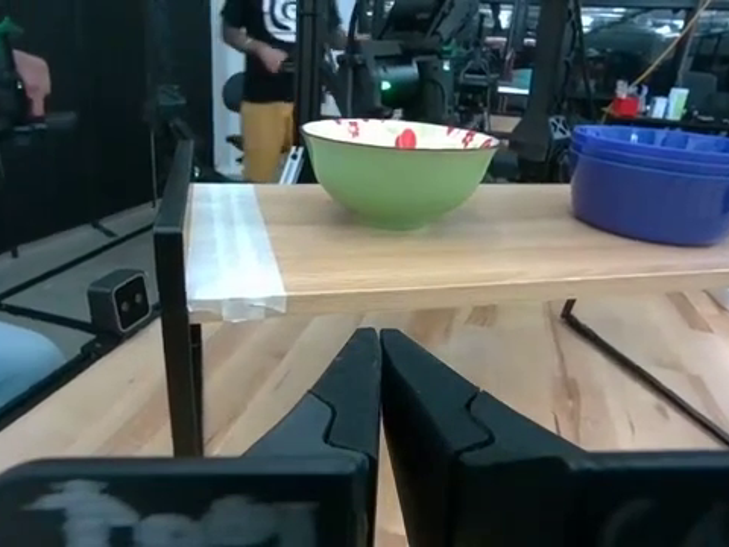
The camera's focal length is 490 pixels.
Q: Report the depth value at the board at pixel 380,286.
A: 22.8 centimeters
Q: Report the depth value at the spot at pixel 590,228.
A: 33.6 centimeters
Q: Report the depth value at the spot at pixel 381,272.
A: 24.2 centimeters
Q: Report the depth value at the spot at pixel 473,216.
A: 34.3 centimeters
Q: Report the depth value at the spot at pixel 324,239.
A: 27.9 centimeters
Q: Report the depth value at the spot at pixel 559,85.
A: 64.5 centimeters
